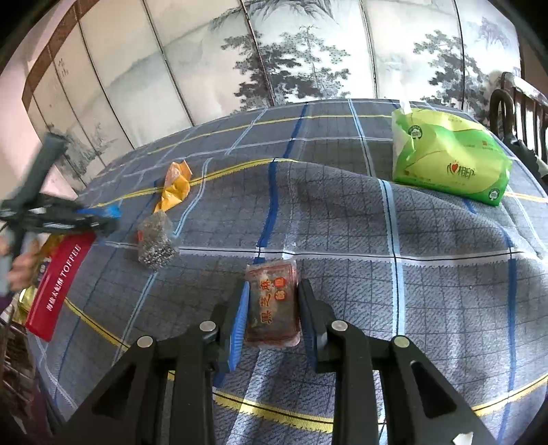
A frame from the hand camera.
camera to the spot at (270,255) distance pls The depth is 162 mm.
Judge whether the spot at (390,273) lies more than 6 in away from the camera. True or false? False
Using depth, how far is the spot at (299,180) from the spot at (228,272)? About 102 mm, straight-line.
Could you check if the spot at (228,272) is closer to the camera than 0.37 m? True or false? True
